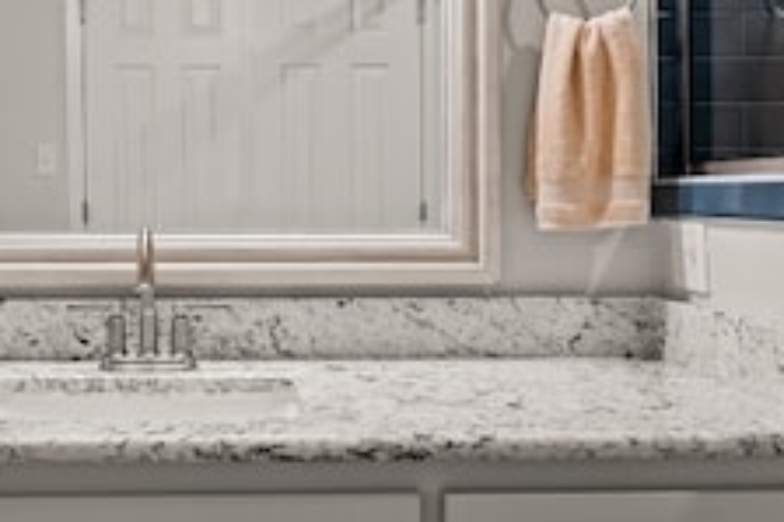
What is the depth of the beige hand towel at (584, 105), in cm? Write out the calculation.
Edges: (593, 15), (593, 230)
True size ≈ 32.3 cm
Size in pixels = 230 − 15 = 215 px
Focal length ≈ 1350 px
Depth = focal length × true size ÷ size in pixels = 1350 × 32.3 ÷ 215 = 202.8 cm
